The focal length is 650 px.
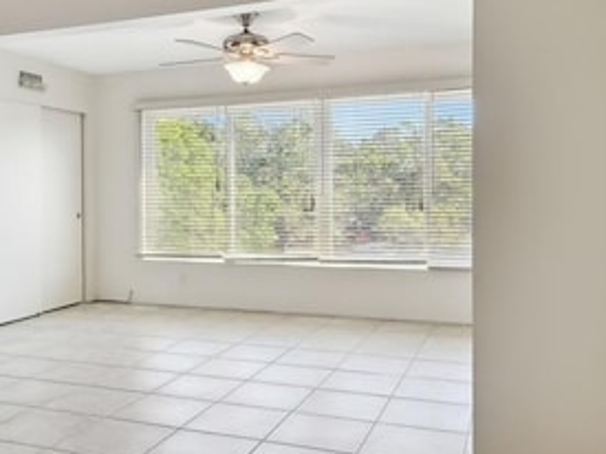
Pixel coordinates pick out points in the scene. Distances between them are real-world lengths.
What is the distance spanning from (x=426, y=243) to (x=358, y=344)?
1272 millimetres

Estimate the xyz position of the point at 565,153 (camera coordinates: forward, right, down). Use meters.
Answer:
(2.81, 1.07, -0.32)

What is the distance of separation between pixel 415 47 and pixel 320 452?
3803mm

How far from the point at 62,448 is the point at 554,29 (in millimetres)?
2899

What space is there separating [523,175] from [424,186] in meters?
3.06

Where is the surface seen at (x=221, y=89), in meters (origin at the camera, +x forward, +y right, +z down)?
(6.35, -0.84, -1.40)

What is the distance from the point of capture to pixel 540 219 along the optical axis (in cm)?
286

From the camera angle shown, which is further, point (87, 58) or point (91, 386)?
point (87, 58)

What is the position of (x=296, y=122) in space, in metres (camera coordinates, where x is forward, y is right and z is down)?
(6.21, -0.08, -1.03)

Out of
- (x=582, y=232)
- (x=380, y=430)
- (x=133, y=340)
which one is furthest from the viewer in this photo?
(x=133, y=340)

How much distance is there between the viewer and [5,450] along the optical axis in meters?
3.04

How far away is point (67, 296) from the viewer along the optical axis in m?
6.68

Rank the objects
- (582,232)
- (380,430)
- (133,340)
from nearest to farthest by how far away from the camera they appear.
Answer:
(582,232)
(380,430)
(133,340)

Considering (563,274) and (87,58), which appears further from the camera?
(87,58)

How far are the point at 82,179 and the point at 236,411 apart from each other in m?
4.07

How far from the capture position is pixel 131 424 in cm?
342

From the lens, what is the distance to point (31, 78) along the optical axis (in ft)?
19.2

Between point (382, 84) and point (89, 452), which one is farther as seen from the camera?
point (382, 84)

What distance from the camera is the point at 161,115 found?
663 centimetres

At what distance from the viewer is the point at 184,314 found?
6.36 m

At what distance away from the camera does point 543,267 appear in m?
2.88

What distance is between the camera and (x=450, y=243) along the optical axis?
19.4 ft

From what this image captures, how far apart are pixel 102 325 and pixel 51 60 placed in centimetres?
261
